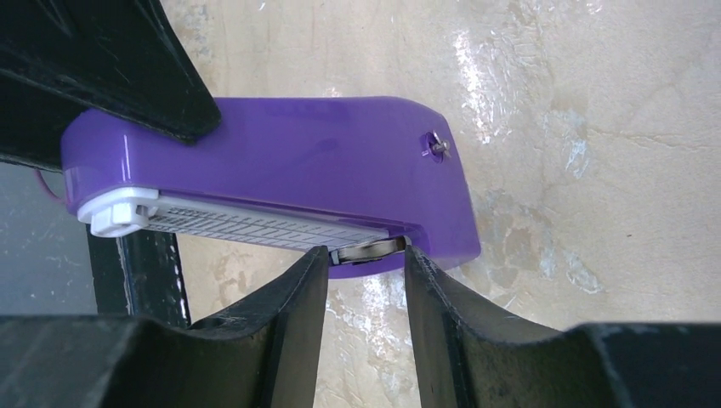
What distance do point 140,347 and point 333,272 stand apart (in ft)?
0.627

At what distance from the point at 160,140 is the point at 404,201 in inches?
4.30

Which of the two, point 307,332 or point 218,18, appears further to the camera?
point 218,18

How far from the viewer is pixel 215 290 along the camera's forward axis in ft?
1.102

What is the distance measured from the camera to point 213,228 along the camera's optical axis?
130mm

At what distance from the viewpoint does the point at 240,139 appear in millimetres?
118

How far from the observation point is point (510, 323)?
2.89 inches

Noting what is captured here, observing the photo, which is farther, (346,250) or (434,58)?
(434,58)

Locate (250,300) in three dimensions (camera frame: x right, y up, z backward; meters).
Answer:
(-0.029, -0.023, -0.091)

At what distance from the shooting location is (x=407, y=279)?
129 mm

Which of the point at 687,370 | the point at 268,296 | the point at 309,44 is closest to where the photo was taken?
the point at 687,370

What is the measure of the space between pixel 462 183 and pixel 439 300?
15.7 cm

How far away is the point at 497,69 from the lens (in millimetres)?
256

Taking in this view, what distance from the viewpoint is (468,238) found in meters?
0.222

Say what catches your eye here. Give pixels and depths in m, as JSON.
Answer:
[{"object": "small silver pendulum weight", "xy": [367, 250], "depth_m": 0.188}]

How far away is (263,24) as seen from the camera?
1.063 feet

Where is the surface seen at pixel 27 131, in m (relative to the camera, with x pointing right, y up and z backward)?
(-0.105, 0.024, -0.112)

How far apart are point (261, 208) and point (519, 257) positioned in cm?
19.0
